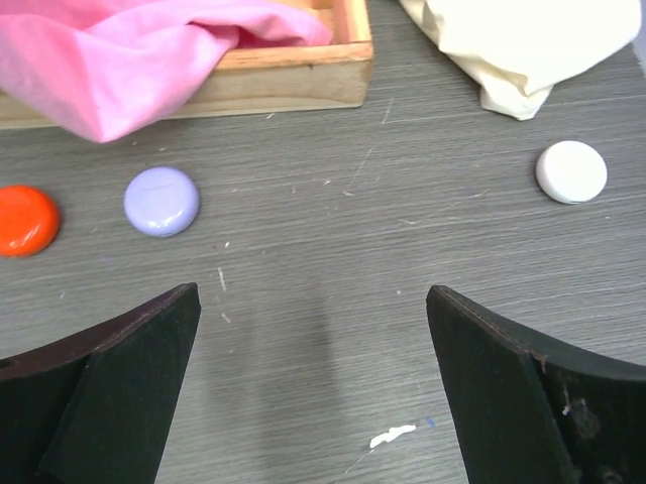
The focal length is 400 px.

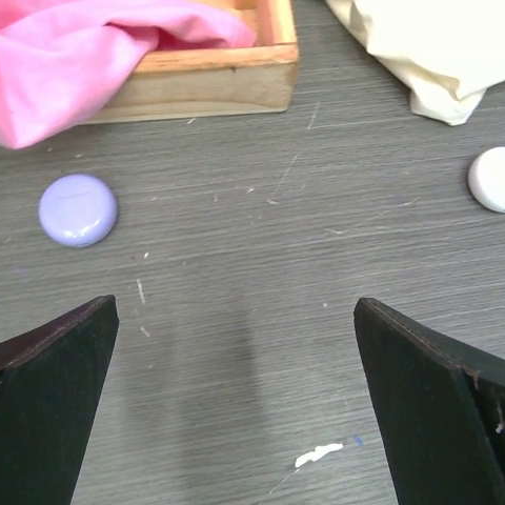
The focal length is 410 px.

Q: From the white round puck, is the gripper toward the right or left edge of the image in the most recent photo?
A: left
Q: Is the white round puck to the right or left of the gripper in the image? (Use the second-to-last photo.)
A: right
